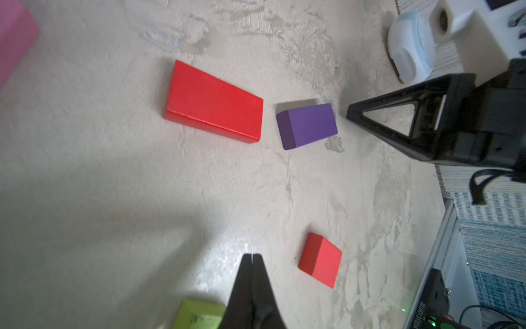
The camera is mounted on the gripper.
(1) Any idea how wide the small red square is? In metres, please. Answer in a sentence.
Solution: The breadth of the small red square is about 0.035 m.
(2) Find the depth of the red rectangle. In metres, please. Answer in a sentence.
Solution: The red rectangle lies at roughly 0.105 m from the camera.
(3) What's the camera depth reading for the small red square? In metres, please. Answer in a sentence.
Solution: The small red square has a depth from the camera of 0.147 m.
